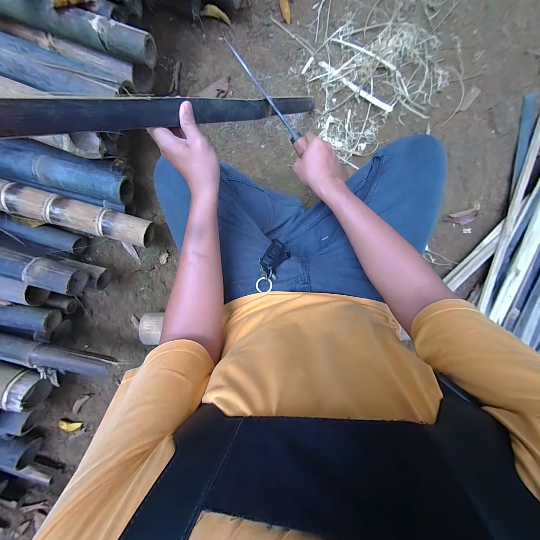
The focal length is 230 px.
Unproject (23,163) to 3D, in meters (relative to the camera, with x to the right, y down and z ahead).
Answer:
(-0.594, -0.256, 0.549)

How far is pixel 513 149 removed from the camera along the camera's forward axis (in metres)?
0.71

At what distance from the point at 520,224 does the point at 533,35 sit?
57.6cm

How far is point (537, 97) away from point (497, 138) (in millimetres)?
175

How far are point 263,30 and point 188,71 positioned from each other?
245mm

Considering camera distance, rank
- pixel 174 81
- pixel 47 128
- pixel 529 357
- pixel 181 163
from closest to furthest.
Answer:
pixel 529 357, pixel 47 128, pixel 181 163, pixel 174 81

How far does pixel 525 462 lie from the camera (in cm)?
14.5

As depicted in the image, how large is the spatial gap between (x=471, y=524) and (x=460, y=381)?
0.14 m

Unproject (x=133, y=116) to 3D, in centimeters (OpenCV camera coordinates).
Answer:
(-16.9, -19.1, 28.3)

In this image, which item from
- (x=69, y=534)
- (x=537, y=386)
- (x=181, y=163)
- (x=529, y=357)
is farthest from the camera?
(x=181, y=163)

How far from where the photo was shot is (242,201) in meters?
0.51

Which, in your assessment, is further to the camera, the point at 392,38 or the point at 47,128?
the point at 392,38

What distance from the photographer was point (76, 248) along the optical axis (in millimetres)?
687

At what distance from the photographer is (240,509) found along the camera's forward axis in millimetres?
146

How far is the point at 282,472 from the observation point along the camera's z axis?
157 mm

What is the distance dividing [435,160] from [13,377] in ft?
3.78

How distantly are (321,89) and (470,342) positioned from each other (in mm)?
748

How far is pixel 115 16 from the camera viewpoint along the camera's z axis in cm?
46.9

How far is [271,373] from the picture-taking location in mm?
247

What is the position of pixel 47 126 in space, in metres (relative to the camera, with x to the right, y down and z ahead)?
(-0.230, -0.149, 0.236)

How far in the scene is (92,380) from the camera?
30.19 inches

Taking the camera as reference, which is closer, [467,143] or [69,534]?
[69,534]

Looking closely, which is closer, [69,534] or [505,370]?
[69,534]
